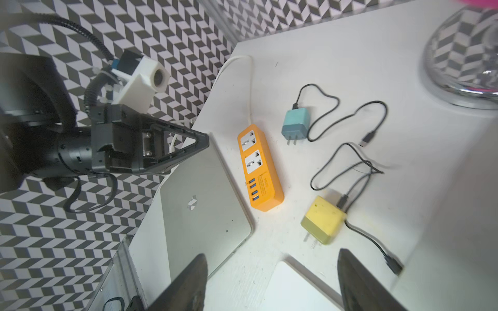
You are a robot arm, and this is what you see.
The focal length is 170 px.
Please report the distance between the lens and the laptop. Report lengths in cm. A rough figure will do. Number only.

34

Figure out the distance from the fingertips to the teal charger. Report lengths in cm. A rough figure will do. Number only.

24

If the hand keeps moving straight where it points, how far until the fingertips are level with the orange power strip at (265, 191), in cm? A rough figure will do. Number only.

16

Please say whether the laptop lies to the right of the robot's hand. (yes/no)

No.

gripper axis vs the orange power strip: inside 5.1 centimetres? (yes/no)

No.

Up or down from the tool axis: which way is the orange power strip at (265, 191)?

down

